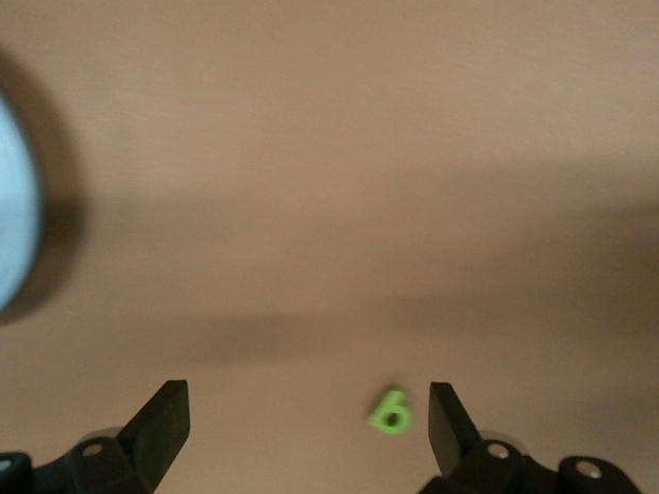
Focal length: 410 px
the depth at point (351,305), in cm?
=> 26.7
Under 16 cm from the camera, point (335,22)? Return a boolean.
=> False
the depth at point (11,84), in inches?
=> 9.5
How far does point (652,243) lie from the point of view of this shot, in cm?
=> 25.3
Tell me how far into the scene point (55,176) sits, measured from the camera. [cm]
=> 25.3
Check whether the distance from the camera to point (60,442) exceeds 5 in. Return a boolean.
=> True
